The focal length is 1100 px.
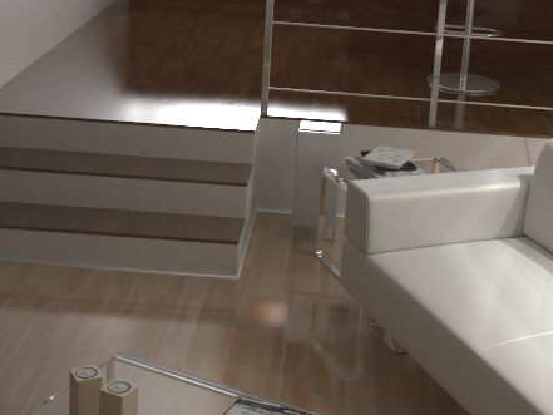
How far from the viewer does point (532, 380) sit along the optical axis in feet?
9.49

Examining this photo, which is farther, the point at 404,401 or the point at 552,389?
the point at 404,401

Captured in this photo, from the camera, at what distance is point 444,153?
4.91 m

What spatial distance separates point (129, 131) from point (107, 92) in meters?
0.49

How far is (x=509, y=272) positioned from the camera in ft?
11.5

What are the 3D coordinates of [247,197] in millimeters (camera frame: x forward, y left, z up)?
(4588, 117, 45)

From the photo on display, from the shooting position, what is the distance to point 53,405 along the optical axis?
2962 mm

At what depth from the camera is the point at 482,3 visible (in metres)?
5.91

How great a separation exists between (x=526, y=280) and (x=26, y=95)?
2.55m

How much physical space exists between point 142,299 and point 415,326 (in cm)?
121

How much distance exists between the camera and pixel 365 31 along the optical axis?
6.02 metres

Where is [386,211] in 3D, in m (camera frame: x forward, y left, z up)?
(3.64, -0.36, -0.01)

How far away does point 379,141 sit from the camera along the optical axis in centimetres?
491

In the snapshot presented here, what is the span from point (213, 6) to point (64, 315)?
3784mm

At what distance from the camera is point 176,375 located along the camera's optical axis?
3130mm

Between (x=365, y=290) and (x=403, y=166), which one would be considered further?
(x=403, y=166)

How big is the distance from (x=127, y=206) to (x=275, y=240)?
0.64 m

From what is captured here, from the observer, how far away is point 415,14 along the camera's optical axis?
5966 millimetres

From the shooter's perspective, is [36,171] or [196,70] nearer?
[36,171]

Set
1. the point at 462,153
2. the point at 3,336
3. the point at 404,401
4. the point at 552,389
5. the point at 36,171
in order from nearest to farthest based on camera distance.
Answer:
the point at 552,389 → the point at 404,401 → the point at 3,336 → the point at 36,171 → the point at 462,153

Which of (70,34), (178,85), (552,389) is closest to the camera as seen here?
(552,389)

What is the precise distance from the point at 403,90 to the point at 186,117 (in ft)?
4.04

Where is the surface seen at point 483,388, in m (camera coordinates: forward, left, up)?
(3.01, -0.56, -0.48)
